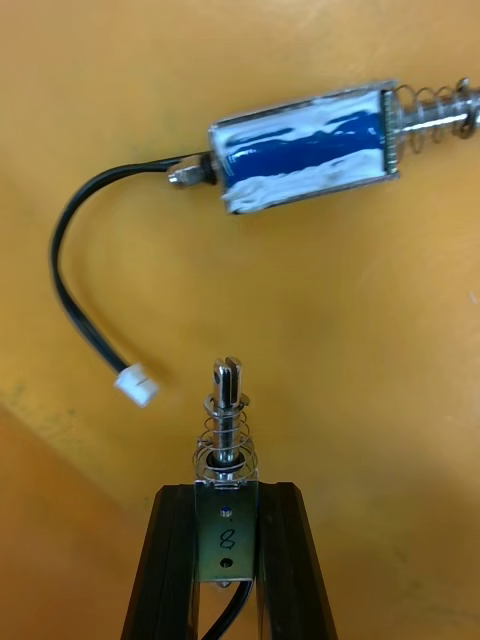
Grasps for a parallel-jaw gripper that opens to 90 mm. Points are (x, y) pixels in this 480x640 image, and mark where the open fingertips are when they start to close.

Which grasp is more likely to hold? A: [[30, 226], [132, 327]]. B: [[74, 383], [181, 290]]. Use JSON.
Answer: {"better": "B", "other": "finger_hits_object"}

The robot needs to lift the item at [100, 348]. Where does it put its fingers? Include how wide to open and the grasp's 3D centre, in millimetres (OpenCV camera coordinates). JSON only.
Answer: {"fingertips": [[18, 278], [150, 279]], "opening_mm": 31, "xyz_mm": [-33, -7, 89]}

